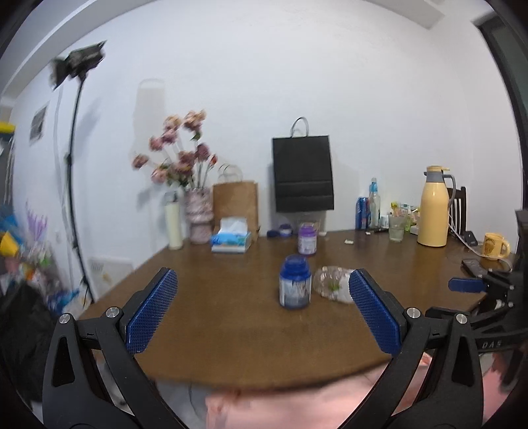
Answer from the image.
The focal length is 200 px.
If the purple bottle at pixel [307, 245] got shoved toward the yellow jug at pixel [435, 204], would it move to the right from the camera's view? Answer: Yes.
Slicing the image top to bottom at a point between the blue bottle at pixel [296, 276] and the yellow jug at pixel [435, 204], would the blue bottle at pixel [296, 276] be in the left or right half? Answer: Left.
